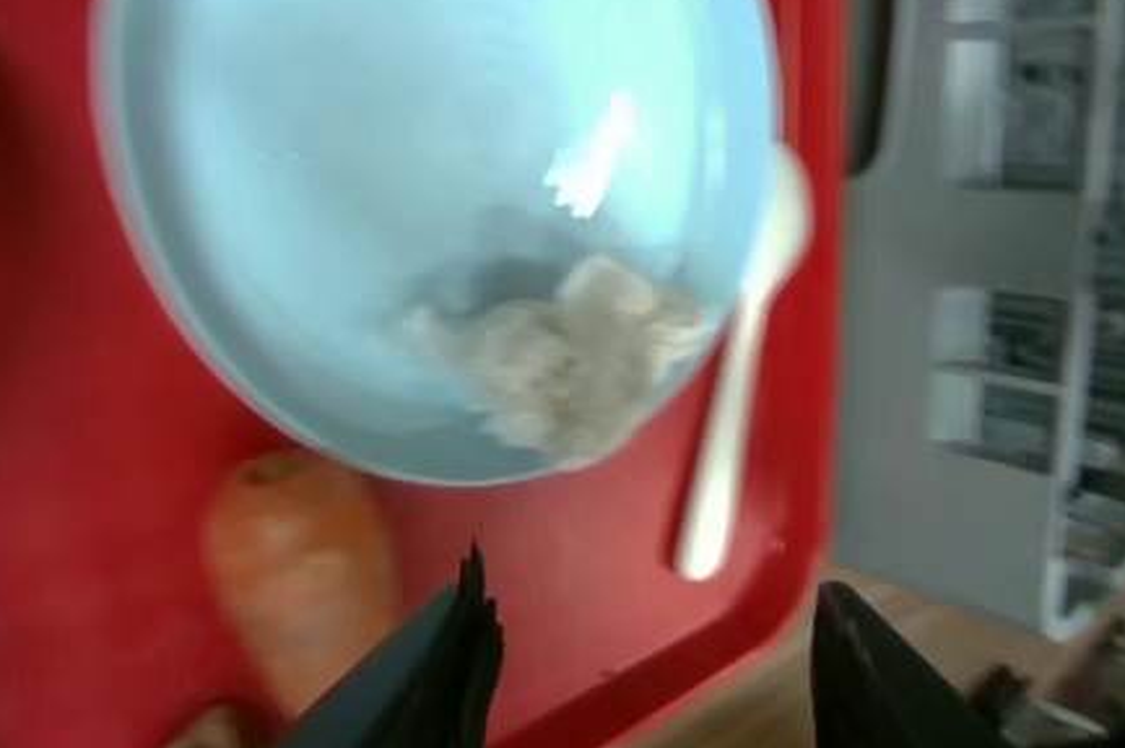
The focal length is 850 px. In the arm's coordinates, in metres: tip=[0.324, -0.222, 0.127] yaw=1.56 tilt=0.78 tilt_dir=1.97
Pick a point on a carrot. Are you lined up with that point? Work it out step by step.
Carrot: pixel (297, 544)
Where the gripper would land, going straight down: (284, 411)
Offset right in the image: about -0.004 m
Offset up in the image: about -0.025 m
Image right, in the arm's axes = (cos(yaw), sin(yaw)) = (cos(1.56), sin(1.56)) = (0.011, 1.000)
Image up, in the arm's axes = (-sin(yaw), cos(yaw)) = (-1.000, 0.011)
Move = offset right * image right + offset up * image up = -0.004 * (0.011, 1.000) + (-0.025) * (-1.000, 0.011) = (0.025, -0.004) m
Goal = tip + move = (0.324, -0.222) + (0.025, -0.004) = (0.349, -0.226) m
Length of the move = sqrt(0.025^2 + (-0.004)^2) = 0.025 m
Lined up (within 0.02 m)? 0.025 >= 0.02, so no
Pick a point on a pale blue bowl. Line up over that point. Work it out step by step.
Pale blue bowl: pixel (435, 50)
Where the gripper would land, going straight down: (284, 411)
Offset right in the image: about 0.046 m
Offset up in the image: about 0.082 m
Image right, in the arm's axes = (cos(yaw), sin(yaw)) = (cos(1.56), sin(1.56)) = (0.011, 1.000)
Image up, in the arm's axes = (-sin(yaw), cos(yaw)) = (-1.000, 0.011)
Move = offset right * image right + offset up * image up = 0.046 * (0.011, 1.000) + 0.082 * (-1.000, 0.011) = (-0.081, 0.047) m
Goal = tip + move = (0.324, -0.222) + (-0.081, 0.047) = (0.243, -0.175) m
Length of the move = sqrt((-0.081)^2 + 0.047^2) = 0.094 m
Lined up already (within 0.02 m)? 0.094 >= 0.02, so no
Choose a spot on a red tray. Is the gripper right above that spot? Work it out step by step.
Red tray: pixel (24, 640)
Where the gripper would land, going straight down: (284, 411)
Offset right in the image: about -0.049 m
Offset up in the image: about -0.045 m
Image right, in the arm's axes = (cos(yaw), sin(yaw)) = (cos(1.56), sin(1.56)) = (0.011, 1.000)
Image up, in the arm's axes = (-sin(yaw), cos(yaw)) = (-1.000, 0.011)
Move = offset right * image right + offset up * image up = -0.049 * (0.011, 1.000) + (-0.045) * (-1.000, 0.011) = (0.044, -0.049) m
Goal = tip + move = (0.324, -0.222) + (0.044, -0.049) = (0.368, -0.271) m
Length of the move = sqrt(0.044^2 + (-0.049)^2) = 0.066 m
Lined up (within 0.02 m)? 0.066 >= 0.02, so no
